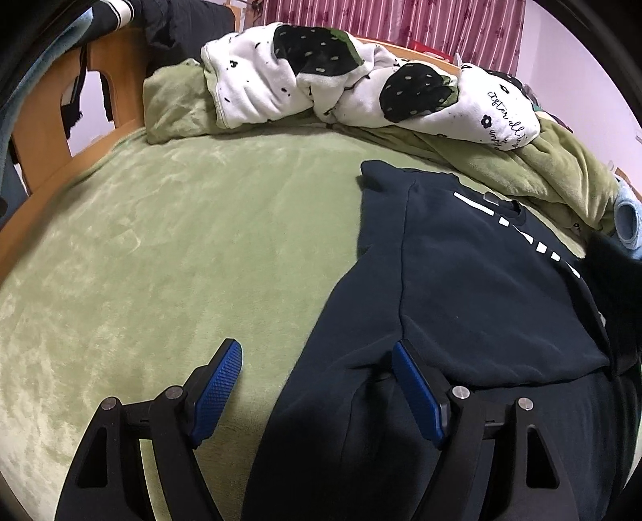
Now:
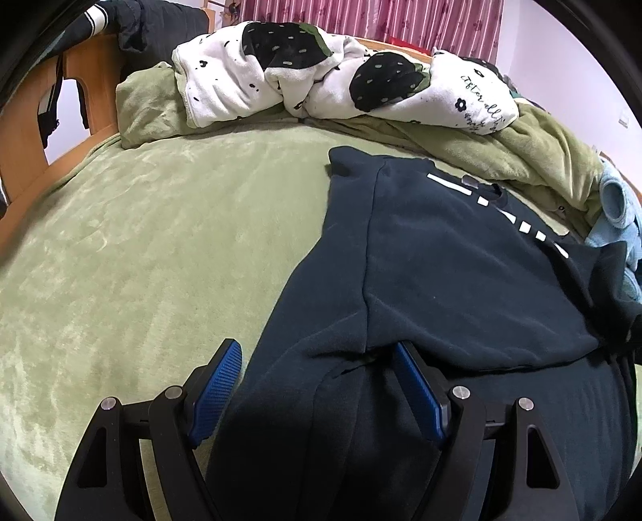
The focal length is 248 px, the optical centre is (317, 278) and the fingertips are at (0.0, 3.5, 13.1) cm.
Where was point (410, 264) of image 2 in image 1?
[438, 286]
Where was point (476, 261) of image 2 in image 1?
[496, 282]
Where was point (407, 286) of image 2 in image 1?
[435, 307]
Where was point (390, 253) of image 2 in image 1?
[420, 274]
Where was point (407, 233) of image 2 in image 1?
[435, 255]
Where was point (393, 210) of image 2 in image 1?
[423, 231]
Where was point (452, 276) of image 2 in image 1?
[474, 298]
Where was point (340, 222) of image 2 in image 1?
[375, 242]
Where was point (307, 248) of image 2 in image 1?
[344, 267]
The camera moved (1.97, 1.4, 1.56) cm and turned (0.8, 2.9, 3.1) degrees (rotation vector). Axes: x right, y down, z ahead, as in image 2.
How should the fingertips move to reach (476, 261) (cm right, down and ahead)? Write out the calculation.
Match in image 1: (496, 282)
Lens distortion: too large to triangulate
Depth by eye: about 18.0 cm
Right of the camera: about 13.7 cm
Down from the camera: about -1.5 cm
Offset = (right, down, depth) - fingertips = (13.7, -1.5, 18.0) - (0.0, 3.5, 13.1) = (13.7, -5.0, 4.9) cm
Would closing now pinch that exact spot? no
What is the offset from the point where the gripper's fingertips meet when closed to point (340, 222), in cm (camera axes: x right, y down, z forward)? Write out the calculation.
Match in image 1: (375, 242)
Lens distortion: small
Corrected for the turn = (375, 242) rotated by (-0.8, -2.9, -3.1) degrees = (360, 243)
Disparity in y = 243 - 222 = 21 px
Pixels from centre = 243 - 278 = -35 px
Depth = (focal length * move down - pixels from centre * move ahead) / disparity = (248 * 1.4 - (-35) * 1.56) / 21 = (347.2 - (-54.6)) / 21 = 401.8 / 21 = 19.1 cm
Right of the camera: about 1.8 cm
Down from the camera: about -4.5 cm
Offset = (right, down, depth) - fingertips = (1.8, -4.5, 19.1) - (0.0, 3.5, 13.1) = (1.8, -8.0, 6.0) cm
Would closing now pinch that exact spot? no
